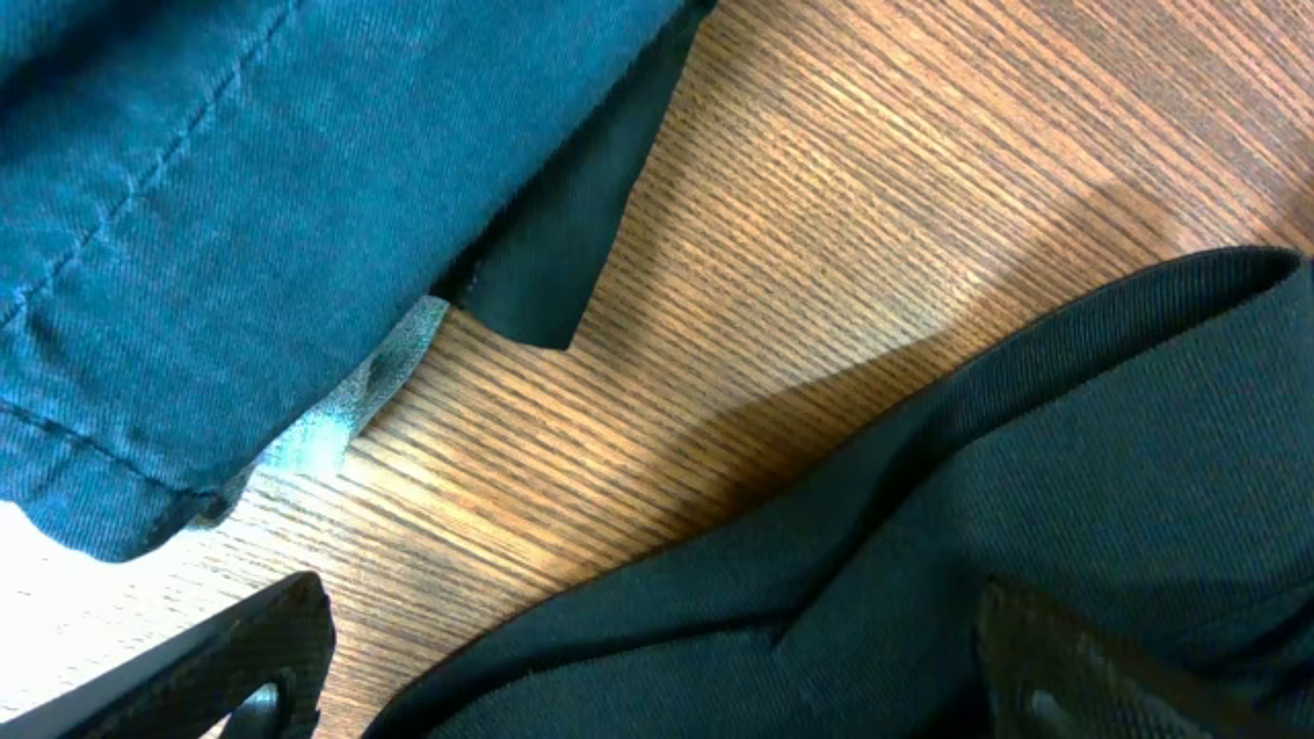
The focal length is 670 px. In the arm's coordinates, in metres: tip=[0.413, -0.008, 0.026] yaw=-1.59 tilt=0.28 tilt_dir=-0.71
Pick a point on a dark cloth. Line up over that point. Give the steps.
Dark cloth: pixel (1089, 473)
Spot straight below the gripper: (619, 498)
Offset right in the picture ≈ 0.090 m
Offset up in the picture ≈ 0.006 m
Picture right, in the arm's axes = (cos(yaw), sin(yaw)) = (cos(-1.59), sin(-1.59)) = (-0.019, -1.000)
Picture up, in the arm's axes = (-sin(yaw), cos(yaw)) = (1.000, -0.019)
Move = offset right × picture right + offset up × picture up = 0.090 × (-0.019, -1.000) + 0.006 × (1.000, -0.019) = (0.004, -0.090) m
Goal = tip + move = (0.413, -0.008) + (0.004, -0.090) = (0.417, -0.098) m
Length of the move = √(0.004² + (-0.090)²) = 0.090 m
Lined up before the move (within 0.02 m)? 0.090 ≥ 0.02, so no
